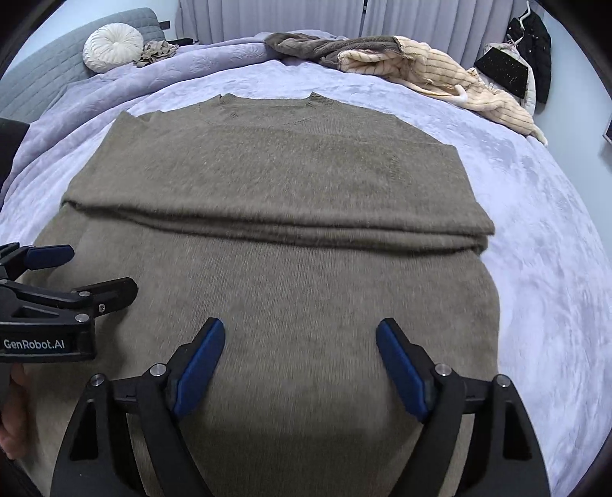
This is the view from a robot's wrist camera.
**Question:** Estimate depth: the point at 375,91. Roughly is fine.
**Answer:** Approximately 11 inches

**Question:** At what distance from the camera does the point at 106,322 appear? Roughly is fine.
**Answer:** Approximately 4 inches

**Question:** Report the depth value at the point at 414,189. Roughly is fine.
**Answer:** Approximately 6 inches

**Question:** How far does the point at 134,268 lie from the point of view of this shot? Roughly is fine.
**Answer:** Approximately 5 inches

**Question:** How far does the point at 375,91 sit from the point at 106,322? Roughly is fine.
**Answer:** Approximately 17 inches

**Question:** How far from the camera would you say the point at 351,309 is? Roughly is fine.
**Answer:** Approximately 5 inches

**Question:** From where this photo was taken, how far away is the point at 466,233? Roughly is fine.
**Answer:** Approximately 5 inches

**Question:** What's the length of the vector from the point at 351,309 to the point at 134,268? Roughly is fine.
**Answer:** Approximately 5 inches

